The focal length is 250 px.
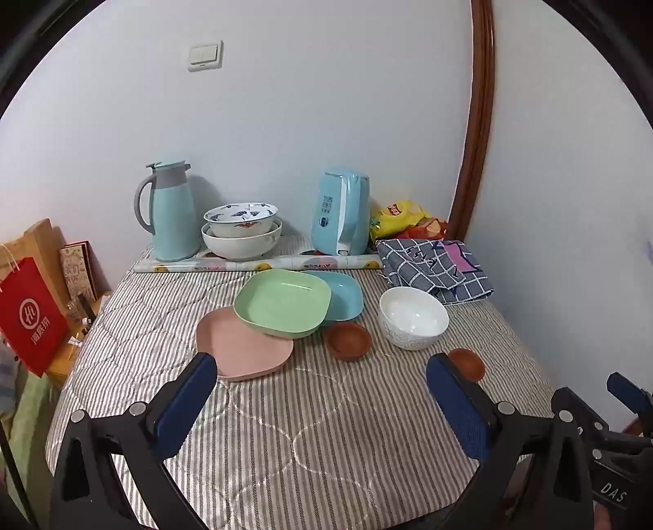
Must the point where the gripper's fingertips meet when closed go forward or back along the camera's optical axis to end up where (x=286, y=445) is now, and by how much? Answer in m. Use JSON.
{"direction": "forward", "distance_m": 0.122}

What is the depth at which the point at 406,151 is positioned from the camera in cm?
63.8

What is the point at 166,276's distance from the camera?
1.641 feet

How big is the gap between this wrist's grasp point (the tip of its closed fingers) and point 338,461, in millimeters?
207

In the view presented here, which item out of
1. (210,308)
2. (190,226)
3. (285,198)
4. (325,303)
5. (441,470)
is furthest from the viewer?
(285,198)

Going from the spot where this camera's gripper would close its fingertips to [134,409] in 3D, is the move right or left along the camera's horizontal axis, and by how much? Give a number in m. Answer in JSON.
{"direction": "left", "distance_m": 0.065}

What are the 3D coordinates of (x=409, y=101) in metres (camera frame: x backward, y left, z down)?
(-0.549, -0.250, -0.526)

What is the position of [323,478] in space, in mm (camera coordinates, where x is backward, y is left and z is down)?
(-222, -1, 221)

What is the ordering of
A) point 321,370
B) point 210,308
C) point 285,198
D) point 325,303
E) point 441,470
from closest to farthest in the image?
point 441,470, point 321,370, point 325,303, point 210,308, point 285,198

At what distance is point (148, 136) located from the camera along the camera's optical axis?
0.47m

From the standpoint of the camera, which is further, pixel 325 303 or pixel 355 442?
pixel 325 303

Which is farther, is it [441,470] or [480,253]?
[480,253]

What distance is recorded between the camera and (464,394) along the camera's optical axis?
75mm

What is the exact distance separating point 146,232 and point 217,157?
321 mm

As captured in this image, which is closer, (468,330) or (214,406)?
(214,406)

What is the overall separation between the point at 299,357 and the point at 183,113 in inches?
25.78

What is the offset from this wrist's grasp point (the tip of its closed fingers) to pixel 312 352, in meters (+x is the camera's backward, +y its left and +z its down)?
(-0.250, 0.015, 0.071)

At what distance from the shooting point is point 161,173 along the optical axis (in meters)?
0.44

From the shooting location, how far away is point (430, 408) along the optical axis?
11.97 inches

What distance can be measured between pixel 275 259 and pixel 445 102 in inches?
27.57

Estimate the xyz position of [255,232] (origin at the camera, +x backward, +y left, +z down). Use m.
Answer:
(-0.528, 0.146, -0.113)

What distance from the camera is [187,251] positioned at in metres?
0.56

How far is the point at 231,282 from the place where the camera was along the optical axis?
506 mm

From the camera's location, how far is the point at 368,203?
0.59 m

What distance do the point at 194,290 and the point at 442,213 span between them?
787 millimetres

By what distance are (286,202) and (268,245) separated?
7.49 inches

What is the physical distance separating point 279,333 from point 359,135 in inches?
22.19
